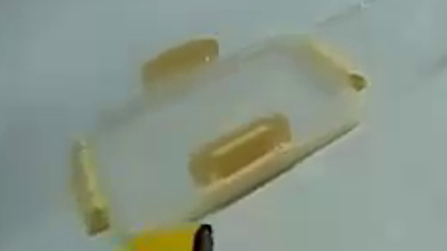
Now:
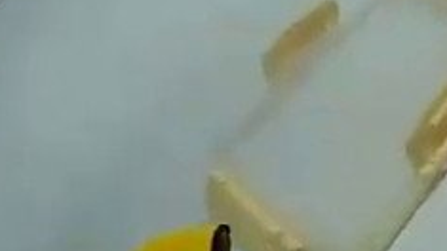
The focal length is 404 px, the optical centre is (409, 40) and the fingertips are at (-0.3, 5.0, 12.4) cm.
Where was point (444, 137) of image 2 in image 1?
[232, 170]
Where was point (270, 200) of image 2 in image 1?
[104, 173]
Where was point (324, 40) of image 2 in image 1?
[204, 70]
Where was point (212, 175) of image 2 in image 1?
[79, 142]
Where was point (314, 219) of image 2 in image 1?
[121, 198]
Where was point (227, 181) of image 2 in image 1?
[85, 148]
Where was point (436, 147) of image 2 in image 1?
[222, 175]
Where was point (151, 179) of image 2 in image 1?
[45, 134]
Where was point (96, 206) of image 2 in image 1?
[4, 142]
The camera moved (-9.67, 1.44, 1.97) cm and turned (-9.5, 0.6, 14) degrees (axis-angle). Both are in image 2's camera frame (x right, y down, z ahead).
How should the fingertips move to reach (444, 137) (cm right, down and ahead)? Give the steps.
Match in image 1: (232, 170)
Lens distortion: too large to triangulate
Depth ≈ 17.4 cm
Right of the camera = (x − centre x) × depth ÷ focal length = (444 − 409) × 17.4 ÷ 404 = 1.5 cm
Down from the camera = (y − centre y) × depth ÷ focal length = (137 − 40) × 17.4 ÷ 404 = 4.2 cm
From the fingertips = (right, down, depth) − fingertips = (1.5, 4.2, 17.4) − (-0.3, 5.0, 12.4) = (1.8, -0.8, 5.0) cm
Between the fingers? no
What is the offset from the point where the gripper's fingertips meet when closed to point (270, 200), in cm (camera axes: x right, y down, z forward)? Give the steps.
Match in image 1: (104, 173)
Lens distortion: too large to triangulate
Depth ≈ 17.9 cm
Right of the camera ≈ -6.8 cm
Down from the camera ≈ 7.9 cm
From the fingertips = (right, down, depth) − fingertips = (-6.8, 7.9, 17.9) − (-0.3, 5.0, 12.4) = (-6.5, 2.9, 5.5) cm
Between the fingers? no
